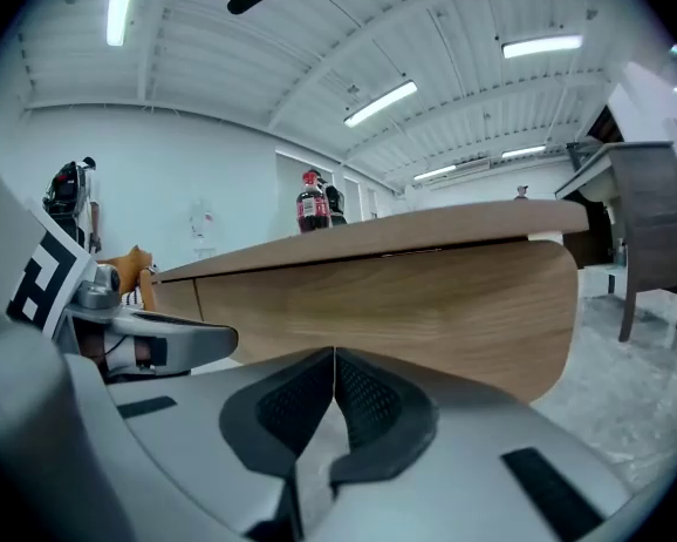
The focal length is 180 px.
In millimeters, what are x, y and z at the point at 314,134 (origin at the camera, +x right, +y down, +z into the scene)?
(-458, -2591, 2835)

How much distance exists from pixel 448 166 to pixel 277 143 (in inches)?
165.47

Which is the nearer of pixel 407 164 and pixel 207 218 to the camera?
pixel 207 218

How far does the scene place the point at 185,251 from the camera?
166.3 centimetres

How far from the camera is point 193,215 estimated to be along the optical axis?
155.6cm

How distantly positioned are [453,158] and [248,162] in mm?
4547

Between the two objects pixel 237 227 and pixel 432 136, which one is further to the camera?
pixel 432 136

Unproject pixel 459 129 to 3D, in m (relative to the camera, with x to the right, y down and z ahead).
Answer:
(2.563, -2.948, 2.663)

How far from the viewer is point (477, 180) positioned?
158.59 inches

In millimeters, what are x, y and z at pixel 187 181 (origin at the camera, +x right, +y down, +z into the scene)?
(-1856, -1085, 1637)

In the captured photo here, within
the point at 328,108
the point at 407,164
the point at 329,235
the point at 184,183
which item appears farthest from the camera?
the point at 407,164

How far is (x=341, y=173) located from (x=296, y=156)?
122.2 centimetres

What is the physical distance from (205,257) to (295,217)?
5.318ft

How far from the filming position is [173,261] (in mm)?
1564

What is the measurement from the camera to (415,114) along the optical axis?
2371 mm

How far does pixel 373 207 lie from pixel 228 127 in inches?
157.45

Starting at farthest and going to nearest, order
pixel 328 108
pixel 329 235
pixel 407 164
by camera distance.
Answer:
pixel 407 164
pixel 328 108
pixel 329 235

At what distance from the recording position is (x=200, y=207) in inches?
63.26

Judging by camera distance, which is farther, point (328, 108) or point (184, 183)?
point (328, 108)

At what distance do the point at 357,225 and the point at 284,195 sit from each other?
3.049 meters

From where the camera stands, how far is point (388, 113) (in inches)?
89.68

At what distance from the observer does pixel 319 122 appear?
2.527 metres

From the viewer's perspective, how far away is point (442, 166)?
3935mm
